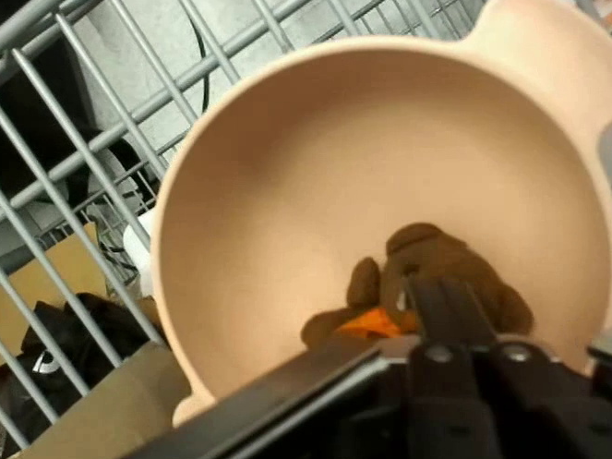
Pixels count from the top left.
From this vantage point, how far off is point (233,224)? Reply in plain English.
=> Somewhere near 19.8 cm.
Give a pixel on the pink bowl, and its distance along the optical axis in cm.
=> (290,183), 19.9 cm
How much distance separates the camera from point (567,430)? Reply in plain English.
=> Close to 9.4 cm.
